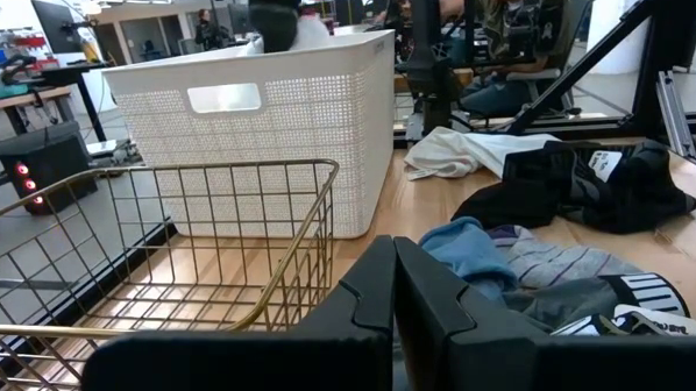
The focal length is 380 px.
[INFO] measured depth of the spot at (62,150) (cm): 344.4
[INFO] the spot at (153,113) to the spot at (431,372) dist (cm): 44.3
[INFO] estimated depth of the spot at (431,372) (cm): 7.0
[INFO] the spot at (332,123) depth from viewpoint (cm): 38.9
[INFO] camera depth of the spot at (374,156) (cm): 52.6
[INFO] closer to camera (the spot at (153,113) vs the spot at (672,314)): spot at (672,314)
